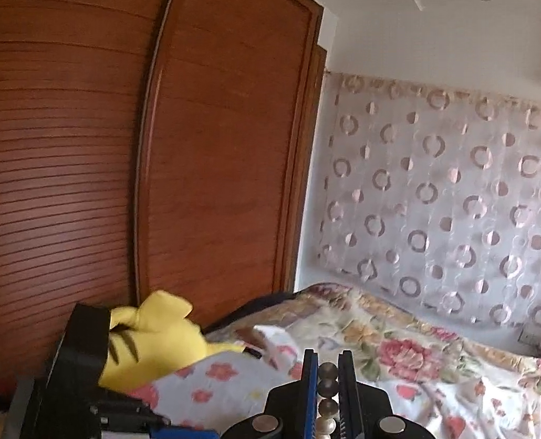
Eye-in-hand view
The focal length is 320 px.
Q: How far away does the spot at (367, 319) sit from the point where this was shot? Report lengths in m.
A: 1.277
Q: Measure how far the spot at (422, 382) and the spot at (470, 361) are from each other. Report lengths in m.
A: 0.295
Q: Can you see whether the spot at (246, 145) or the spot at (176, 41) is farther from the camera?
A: spot at (246, 145)
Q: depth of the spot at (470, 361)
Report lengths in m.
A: 0.972
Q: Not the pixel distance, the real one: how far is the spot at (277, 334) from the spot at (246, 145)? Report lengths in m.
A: 0.691
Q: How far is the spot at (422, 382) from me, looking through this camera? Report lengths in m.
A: 0.861
